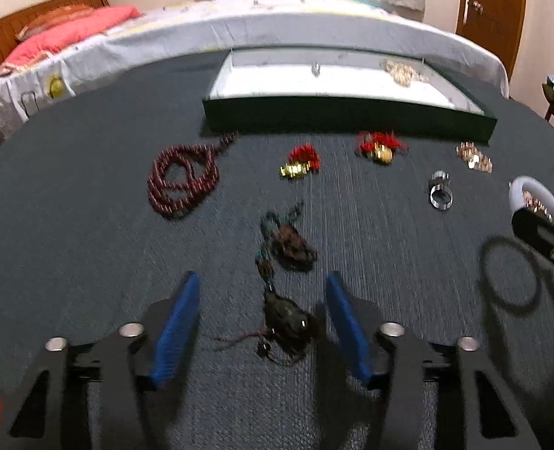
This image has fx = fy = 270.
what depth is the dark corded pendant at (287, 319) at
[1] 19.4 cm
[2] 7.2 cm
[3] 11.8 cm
[3]
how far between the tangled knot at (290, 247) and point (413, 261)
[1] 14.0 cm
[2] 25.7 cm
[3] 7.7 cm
[3]
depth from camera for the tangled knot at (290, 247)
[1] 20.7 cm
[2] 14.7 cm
[2]
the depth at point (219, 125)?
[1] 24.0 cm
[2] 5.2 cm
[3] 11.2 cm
[1]
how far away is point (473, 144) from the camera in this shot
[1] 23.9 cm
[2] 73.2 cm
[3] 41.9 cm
[1]
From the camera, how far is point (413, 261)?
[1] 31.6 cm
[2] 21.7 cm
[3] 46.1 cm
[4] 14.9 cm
[4]
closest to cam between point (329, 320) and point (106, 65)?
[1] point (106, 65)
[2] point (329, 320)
[2]
